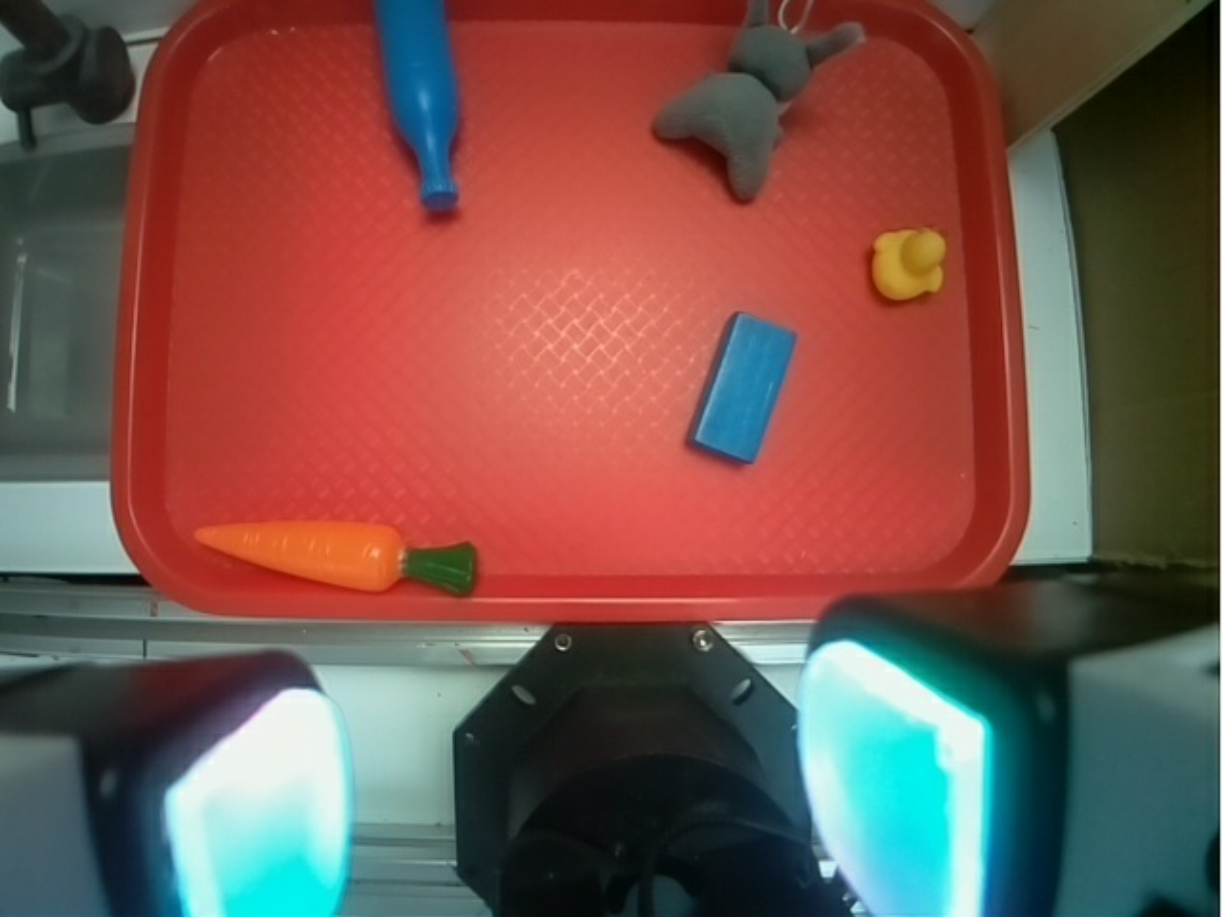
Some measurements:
Along the viewing direction, how far away is the yellow duck in millimeters?
Approximately 274 millimetres.
What's the grasp width for the yellow duck in millimeters?
Roughly 28 millimetres.
